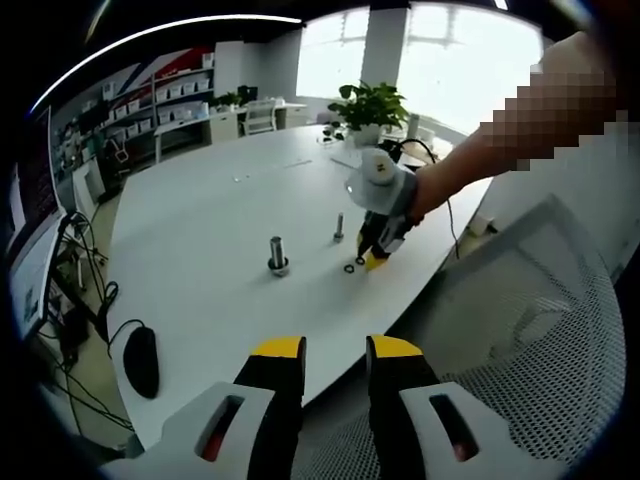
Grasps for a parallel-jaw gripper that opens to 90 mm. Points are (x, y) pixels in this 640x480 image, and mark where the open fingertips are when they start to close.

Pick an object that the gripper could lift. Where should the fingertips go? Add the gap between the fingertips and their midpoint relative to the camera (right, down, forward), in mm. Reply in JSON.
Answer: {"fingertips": [[260, 259], [293, 249]], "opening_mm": 58, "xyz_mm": [-86, 20, 333]}

